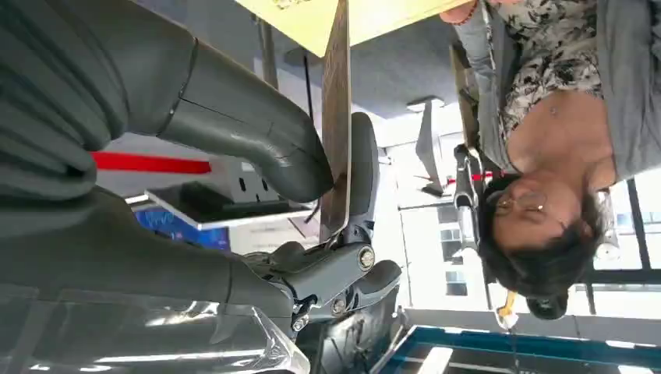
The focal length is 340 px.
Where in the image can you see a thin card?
(337,118)

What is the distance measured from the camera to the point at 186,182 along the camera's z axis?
46.02 inches

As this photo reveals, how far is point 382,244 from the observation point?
226.67 inches

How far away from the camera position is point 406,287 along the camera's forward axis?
6.052 metres
